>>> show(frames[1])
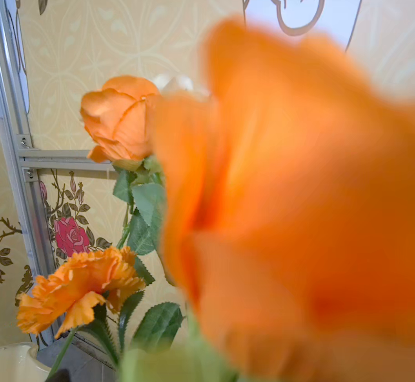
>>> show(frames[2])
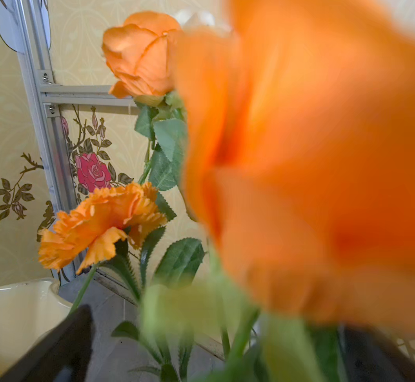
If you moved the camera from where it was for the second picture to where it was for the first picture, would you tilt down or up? Up
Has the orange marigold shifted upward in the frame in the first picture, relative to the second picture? No
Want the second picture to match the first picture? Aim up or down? Up
